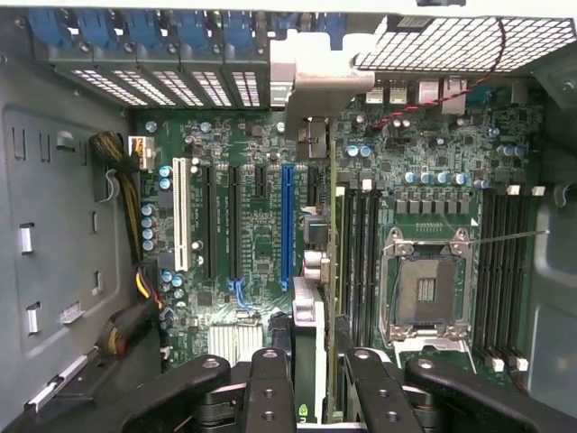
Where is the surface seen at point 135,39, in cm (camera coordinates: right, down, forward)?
(-6.7, -8.0, 15.5)

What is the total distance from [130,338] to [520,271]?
0.305 meters

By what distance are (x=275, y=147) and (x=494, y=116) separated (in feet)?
0.586

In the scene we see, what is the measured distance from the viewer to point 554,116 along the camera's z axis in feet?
0.896

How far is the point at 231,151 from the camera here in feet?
0.911

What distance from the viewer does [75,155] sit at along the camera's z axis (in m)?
0.201

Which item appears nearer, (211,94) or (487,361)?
(211,94)

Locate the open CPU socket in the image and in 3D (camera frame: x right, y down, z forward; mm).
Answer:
(424, 289), at (114, 57, 295)

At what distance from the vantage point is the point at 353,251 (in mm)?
288

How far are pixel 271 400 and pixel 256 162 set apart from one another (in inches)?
8.56

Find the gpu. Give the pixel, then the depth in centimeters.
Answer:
(306,316), 12.9 centimeters

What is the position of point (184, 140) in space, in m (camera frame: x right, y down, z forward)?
(-0.080, -0.062, 0.273)

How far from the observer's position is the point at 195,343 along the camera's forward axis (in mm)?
292

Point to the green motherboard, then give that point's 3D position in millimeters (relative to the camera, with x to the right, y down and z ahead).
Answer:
(262, 271), at (-20, 41, 287)

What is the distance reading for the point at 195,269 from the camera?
286mm

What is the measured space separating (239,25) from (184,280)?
0.199 meters

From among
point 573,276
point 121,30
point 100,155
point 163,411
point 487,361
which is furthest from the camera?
point 487,361

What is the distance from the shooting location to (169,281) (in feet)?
0.927

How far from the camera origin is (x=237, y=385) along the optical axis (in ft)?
0.321

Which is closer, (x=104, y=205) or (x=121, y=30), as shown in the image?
(x=121, y=30)
